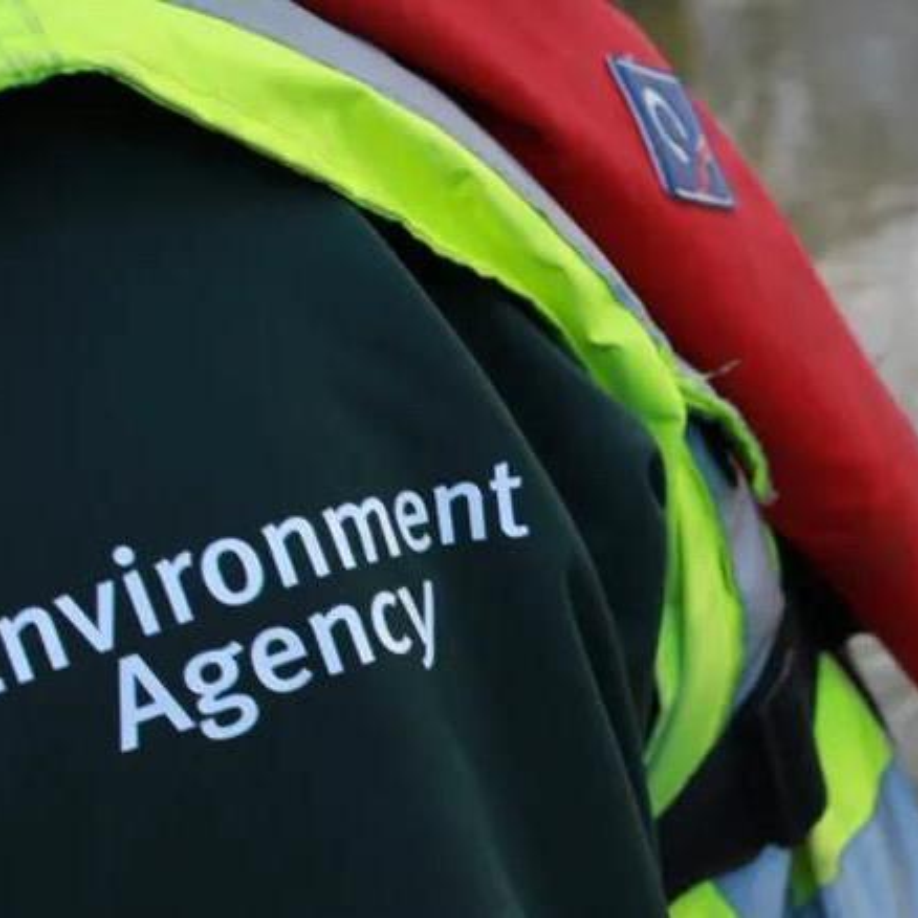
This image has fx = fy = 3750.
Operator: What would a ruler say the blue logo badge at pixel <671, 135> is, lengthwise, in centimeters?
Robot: 6.4 cm
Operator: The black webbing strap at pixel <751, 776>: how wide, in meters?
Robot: 0.046 m
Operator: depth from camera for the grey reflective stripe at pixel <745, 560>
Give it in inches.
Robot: 53.9 in
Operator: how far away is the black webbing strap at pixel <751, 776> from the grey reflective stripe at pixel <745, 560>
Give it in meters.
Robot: 0.079 m
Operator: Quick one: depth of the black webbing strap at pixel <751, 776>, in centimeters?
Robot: 136.4 cm
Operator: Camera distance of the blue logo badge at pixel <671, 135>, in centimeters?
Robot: 136.0 cm
